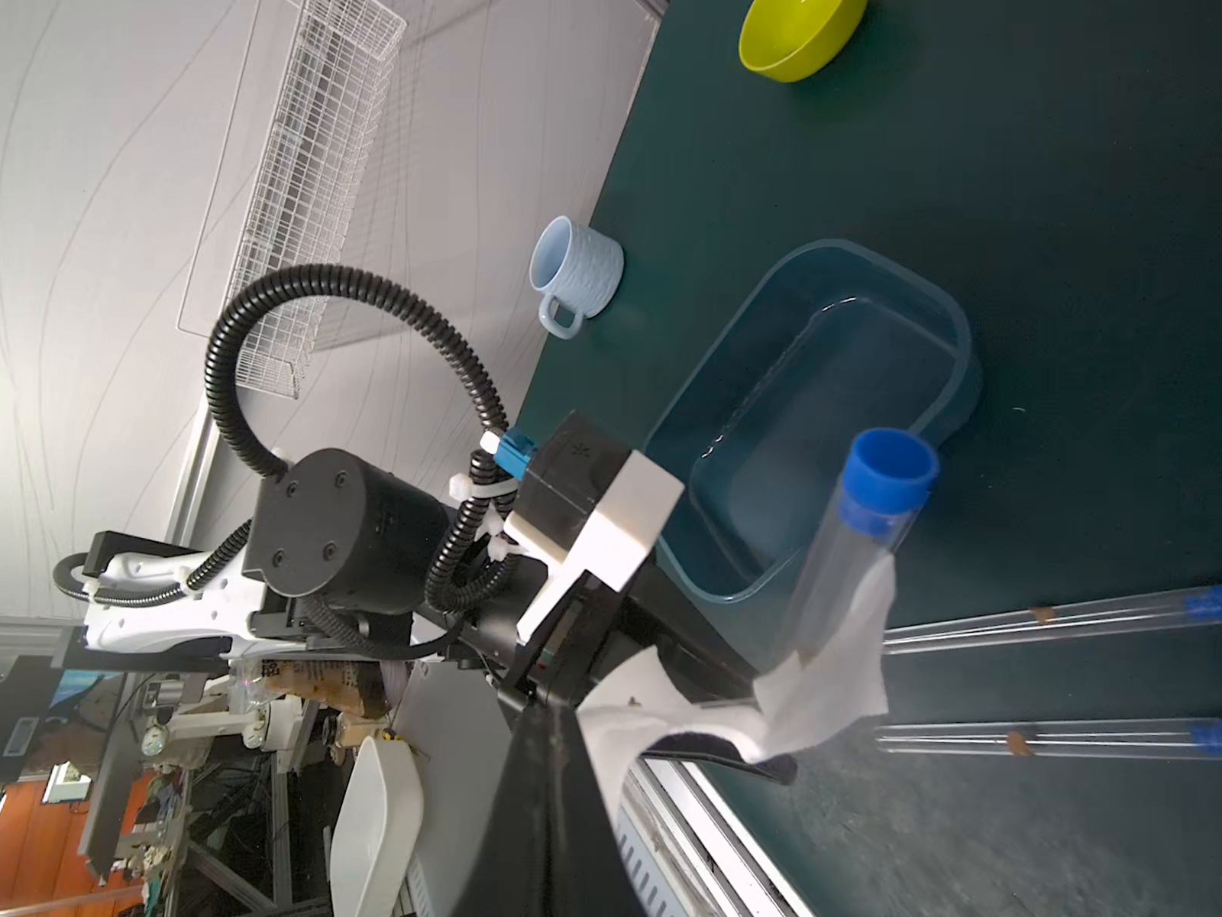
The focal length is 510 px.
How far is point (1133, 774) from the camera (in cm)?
24.3
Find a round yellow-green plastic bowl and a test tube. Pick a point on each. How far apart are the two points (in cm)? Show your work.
Round yellow-green plastic bowl: at (784, 59), depth ≈ 46.5 cm
Test tube: at (1054, 625), depth ≈ 27.5 cm
Difference in the image plane ≈ 42.2 cm
Depth difference = 46.5 − 27.5 = 19.0 cm
Straight-line distance = √(difference in the image plane² + depth difference²) = √(42.2² + 19.0²) = 46.3 cm
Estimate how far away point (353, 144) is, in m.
0.612
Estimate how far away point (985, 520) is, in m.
0.310
